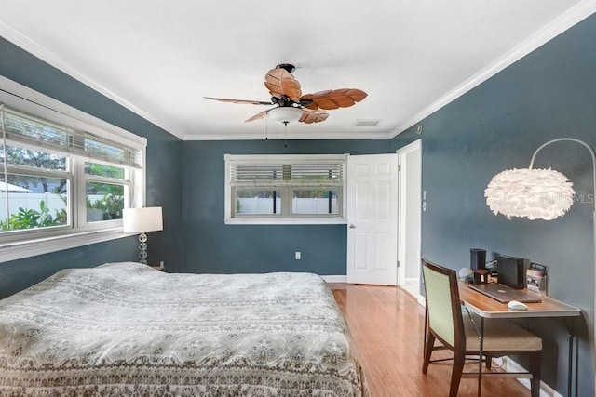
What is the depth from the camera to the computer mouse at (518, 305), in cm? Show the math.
Opposite edges: (507, 304), (528, 307)
Actual size across the line of sight ≈ 12.6 cm
Size in pixels = √((528 - 507)² + (307 - 304)²) = 21 px
Focal length ≈ 300 px
Depth = focal length × actual size / size in pixels = 300 × 12.6 / 21 = 180.0 cm
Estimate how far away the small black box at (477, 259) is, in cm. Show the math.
Opposite edges: (477, 248), (477, 269)
Actual size across the line of sight ≈ 17.5 cm
Size in pixels = 269 - 248 = 21 px
Depth = focal length × actual size / size in pixels = 300 × 17.5 / 21 = 250.0 cm
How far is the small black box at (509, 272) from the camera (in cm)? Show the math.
Opposite edges: (511, 256), (511, 287)
Actual size across the line of sight ≈ 23.2 cm
Size in pixels = 287 - 256 = 31 px
Depth = focal length × actual size / size in pixels = 300 × 23.2 / 31 = 224.5 cm
